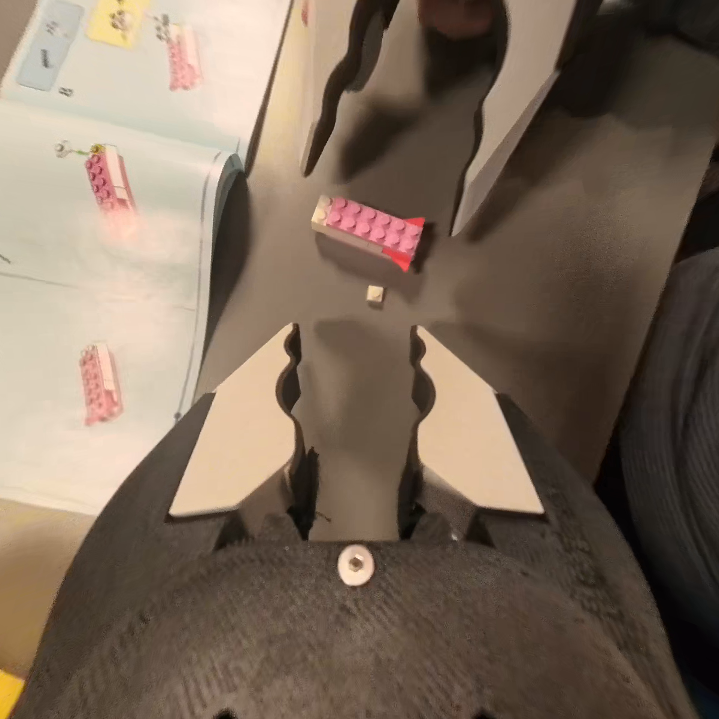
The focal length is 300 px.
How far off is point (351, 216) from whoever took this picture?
0.159 m.

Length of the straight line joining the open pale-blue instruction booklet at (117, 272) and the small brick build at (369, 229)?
roughly 0.127 m

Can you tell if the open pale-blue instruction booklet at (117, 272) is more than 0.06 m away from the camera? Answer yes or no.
Yes.

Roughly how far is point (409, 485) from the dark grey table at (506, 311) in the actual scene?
Roughly 0.114 m.

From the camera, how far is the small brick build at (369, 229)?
Maybe 0.157 m.

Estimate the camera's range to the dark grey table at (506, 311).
Around 0.177 m.

